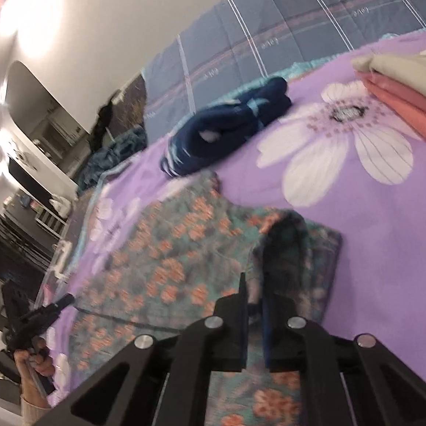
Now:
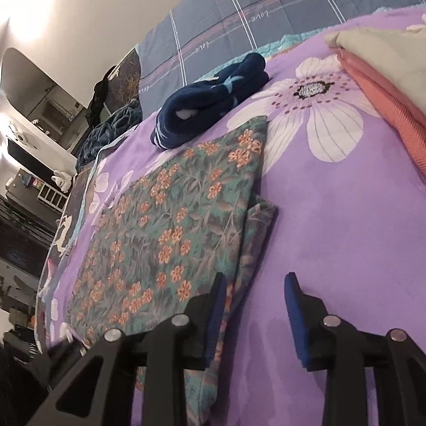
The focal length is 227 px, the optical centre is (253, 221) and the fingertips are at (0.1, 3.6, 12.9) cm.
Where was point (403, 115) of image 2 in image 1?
out of view
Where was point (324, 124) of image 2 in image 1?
[374, 147]
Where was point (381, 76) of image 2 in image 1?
out of view
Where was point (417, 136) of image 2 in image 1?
out of view
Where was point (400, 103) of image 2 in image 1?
out of view
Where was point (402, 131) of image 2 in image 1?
out of view
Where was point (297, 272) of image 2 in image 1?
[376, 300]
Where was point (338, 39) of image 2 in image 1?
[372, 64]
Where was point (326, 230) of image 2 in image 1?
[400, 253]
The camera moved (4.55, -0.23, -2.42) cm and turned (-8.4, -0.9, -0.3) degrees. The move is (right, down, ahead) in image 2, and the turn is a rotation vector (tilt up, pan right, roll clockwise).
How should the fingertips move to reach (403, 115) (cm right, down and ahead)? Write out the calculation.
Same point in image 1: out of view, so can't triangulate
Estimated depth ~ 12.5 cm
Right of the camera ~ 10.9 cm
Down from the camera ~ -7.7 cm
Offset = (right, down, depth) - fingertips = (10.9, -7.7, 12.5) - (0.1, 3.6, 12.9) = (10.8, -11.3, -0.4) cm
Between the fingers? no
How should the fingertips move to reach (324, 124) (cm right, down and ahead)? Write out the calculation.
Same point in image 1: (374, 147)
Lens distortion: too large to triangulate
Estimated depth ~ 18.6 cm
Right of the camera ~ 6.5 cm
Down from the camera ~ -8.8 cm
Offset = (right, down, depth) - fingertips = (6.5, -8.8, 18.6) - (0.1, 3.6, 12.9) = (6.4, -12.4, 5.7) cm
Between the fingers? no
